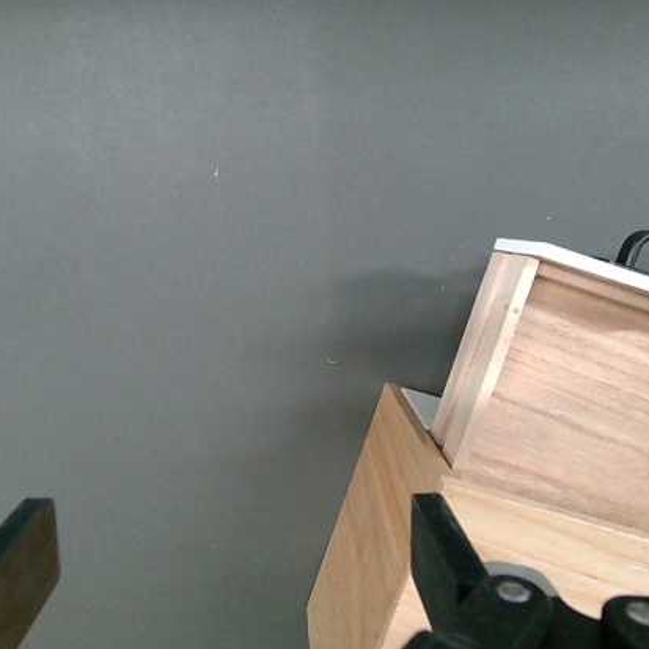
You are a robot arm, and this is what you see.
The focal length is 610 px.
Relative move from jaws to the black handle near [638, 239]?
Measured from the fingertips in the gripper frame, the black handle near [638, 239] lies 256 millimetres to the right, 85 millimetres up and 254 millimetres forward.

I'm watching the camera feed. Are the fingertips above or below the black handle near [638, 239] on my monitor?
In the picture, the fingertips are below the black handle near [638, 239].

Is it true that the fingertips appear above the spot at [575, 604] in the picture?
Yes.

